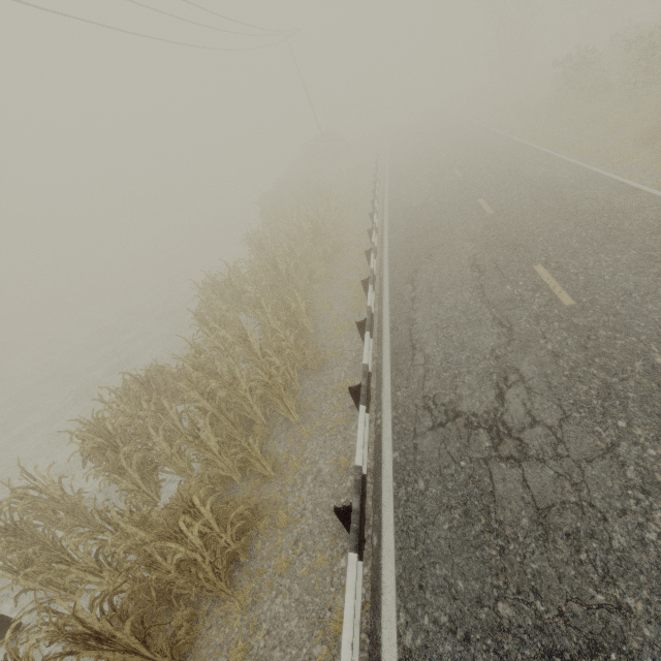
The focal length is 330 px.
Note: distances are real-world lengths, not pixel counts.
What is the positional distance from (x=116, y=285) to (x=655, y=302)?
33627 mm

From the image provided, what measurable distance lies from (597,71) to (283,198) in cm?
1958

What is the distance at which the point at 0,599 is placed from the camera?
6383 mm

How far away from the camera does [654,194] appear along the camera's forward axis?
8.62 metres

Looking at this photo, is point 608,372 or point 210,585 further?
point 608,372

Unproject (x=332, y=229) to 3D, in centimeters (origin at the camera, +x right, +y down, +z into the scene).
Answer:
(7, -469, 1540)

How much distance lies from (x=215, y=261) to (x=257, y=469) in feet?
62.7

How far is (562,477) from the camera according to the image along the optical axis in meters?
4.04

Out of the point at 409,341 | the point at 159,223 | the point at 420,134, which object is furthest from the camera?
the point at 159,223

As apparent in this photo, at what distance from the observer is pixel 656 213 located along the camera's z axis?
7.87m

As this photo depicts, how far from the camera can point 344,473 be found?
17.6 feet

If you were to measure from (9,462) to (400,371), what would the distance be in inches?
499

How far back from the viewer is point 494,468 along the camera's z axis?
175 inches

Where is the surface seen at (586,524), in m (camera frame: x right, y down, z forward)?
(2.79, 2.11, 3.60)

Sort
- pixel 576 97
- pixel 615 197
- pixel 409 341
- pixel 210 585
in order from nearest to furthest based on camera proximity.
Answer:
pixel 210 585 → pixel 409 341 → pixel 615 197 → pixel 576 97

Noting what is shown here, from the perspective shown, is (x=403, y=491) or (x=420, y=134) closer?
(x=403, y=491)

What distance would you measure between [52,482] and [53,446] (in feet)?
16.1

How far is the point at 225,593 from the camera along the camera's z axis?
4.52 m

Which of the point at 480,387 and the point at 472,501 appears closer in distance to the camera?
the point at 472,501

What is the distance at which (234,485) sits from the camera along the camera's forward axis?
19.9 feet

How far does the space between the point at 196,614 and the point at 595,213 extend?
1204 cm

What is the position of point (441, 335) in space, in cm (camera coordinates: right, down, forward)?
(237, 10, 704)
